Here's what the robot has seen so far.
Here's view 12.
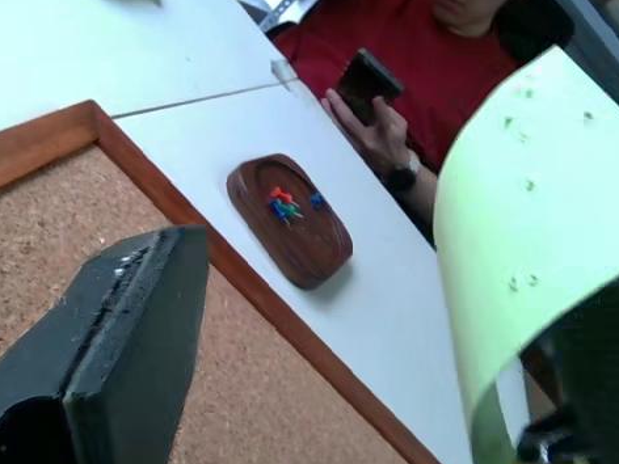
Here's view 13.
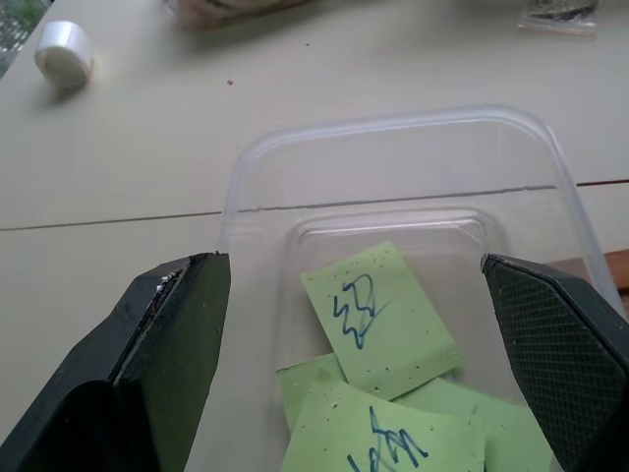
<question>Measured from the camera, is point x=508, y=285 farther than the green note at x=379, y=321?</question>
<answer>no</answer>
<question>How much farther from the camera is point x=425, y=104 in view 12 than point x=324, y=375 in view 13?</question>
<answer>26.9 inches</answer>
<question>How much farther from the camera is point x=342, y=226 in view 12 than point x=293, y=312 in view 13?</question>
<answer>8.1 inches</answer>
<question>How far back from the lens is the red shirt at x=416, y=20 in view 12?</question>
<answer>33.8 inches</answer>
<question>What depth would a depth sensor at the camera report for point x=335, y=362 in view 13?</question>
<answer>6.8 inches</answer>
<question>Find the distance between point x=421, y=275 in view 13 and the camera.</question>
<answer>7.7 inches</answer>
